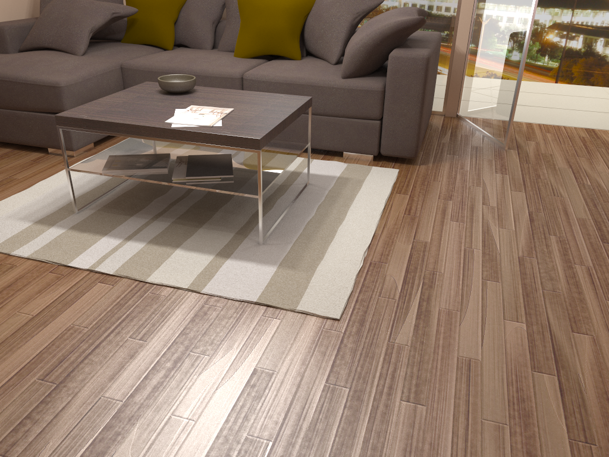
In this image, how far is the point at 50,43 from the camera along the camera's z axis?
413 centimetres

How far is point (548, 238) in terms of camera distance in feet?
9.12

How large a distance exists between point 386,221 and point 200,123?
3.70 ft

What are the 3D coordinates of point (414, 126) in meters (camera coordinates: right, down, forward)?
(0.74, -0.69, 3.56)

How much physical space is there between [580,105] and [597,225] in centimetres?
295

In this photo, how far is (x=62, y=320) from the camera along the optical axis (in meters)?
2.09

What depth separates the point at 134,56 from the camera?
4215 mm

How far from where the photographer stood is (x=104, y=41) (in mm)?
4715

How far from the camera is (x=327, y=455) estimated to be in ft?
5.08

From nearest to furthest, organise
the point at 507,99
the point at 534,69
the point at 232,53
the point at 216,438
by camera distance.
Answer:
1. the point at 216,438
2. the point at 507,99
3. the point at 232,53
4. the point at 534,69

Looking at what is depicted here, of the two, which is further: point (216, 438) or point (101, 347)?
point (101, 347)

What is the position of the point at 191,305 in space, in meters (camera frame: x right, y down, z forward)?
(-0.47, 0.32, 2.19)

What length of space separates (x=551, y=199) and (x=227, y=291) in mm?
2134

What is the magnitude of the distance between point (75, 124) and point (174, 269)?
0.92 meters

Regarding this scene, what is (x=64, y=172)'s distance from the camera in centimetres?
346

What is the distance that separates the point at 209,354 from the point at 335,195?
60.5 inches

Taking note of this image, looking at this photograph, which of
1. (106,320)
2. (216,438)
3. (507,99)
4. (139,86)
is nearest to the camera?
(216,438)

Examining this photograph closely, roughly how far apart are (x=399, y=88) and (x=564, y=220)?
131 centimetres

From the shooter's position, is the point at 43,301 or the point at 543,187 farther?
the point at 543,187

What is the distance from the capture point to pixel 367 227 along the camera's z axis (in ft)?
9.31

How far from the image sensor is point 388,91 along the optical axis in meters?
3.51

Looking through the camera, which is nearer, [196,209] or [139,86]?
[196,209]

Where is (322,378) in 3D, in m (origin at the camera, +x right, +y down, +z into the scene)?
(0.06, 0.52, 1.83)
